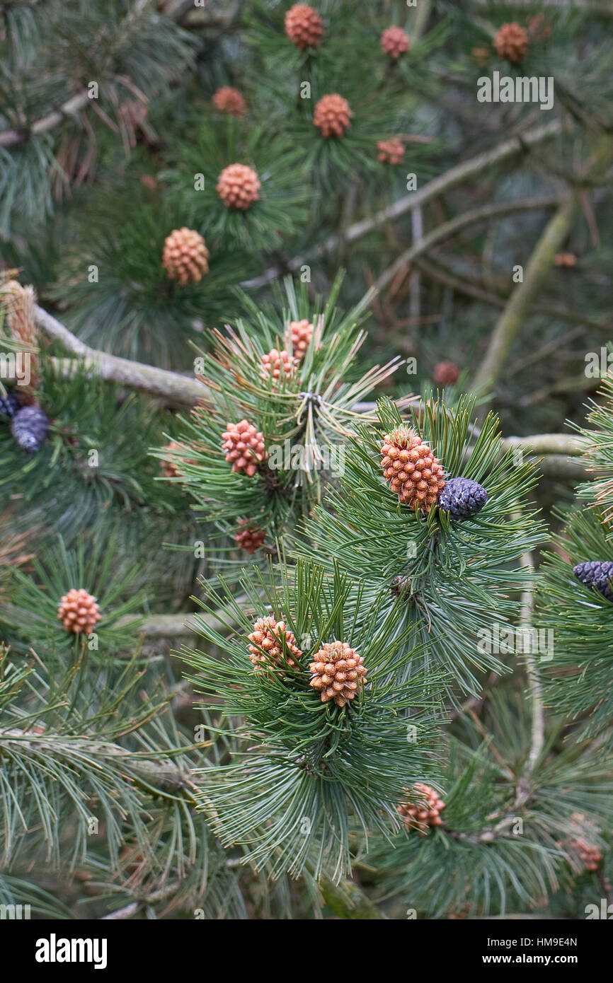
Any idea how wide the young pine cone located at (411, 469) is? 23 mm
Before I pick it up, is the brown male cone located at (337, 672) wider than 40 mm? no
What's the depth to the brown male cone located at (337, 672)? 588 mm
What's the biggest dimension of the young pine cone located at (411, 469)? 37 mm
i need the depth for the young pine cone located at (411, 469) 588 mm
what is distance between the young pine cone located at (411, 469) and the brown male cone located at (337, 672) 94 mm
